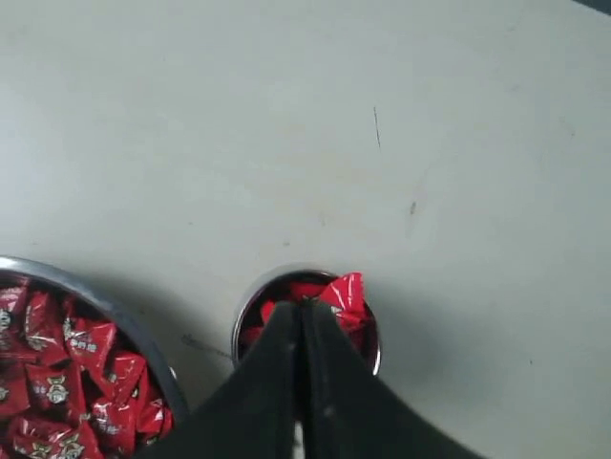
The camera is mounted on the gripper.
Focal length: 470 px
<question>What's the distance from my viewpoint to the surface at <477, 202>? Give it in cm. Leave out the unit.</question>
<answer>30.2</answer>
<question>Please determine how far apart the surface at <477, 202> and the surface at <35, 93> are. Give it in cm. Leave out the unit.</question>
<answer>28.4</answer>
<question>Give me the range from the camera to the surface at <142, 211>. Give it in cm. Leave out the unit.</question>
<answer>28.8</answer>
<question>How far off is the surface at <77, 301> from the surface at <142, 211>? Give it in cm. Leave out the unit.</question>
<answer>6.2</answer>
